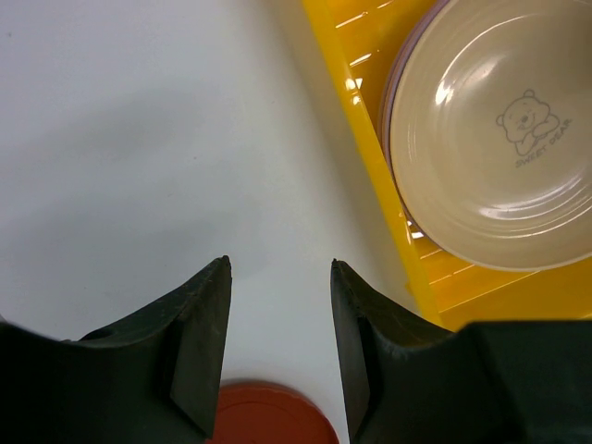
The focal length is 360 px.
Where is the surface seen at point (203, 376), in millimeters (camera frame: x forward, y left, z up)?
(102, 27, -44)

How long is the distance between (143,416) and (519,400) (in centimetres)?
6.3

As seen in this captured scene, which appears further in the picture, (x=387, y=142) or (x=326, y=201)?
(x=326, y=201)

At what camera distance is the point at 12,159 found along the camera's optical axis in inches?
10.31

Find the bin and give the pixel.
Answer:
[369, 156]

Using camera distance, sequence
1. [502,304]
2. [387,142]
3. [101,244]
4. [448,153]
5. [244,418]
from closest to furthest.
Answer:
[387,142] < [448,153] < [101,244] < [502,304] < [244,418]

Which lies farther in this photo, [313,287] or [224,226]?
[313,287]

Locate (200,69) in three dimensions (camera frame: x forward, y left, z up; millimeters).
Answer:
(253, 70, 107)

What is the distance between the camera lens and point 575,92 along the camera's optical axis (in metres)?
0.247

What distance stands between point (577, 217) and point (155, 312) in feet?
0.985

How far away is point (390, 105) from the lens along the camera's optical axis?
0.230 m

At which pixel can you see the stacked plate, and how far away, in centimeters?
(499, 139), 26.3 centimeters

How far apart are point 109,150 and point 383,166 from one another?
19.7 cm

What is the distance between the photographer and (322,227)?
0.295m

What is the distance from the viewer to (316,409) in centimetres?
34.6

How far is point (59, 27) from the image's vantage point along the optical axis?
0.239 meters

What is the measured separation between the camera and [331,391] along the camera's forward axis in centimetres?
34.6

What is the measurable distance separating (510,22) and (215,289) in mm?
247

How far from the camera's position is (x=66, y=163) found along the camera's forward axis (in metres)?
0.265
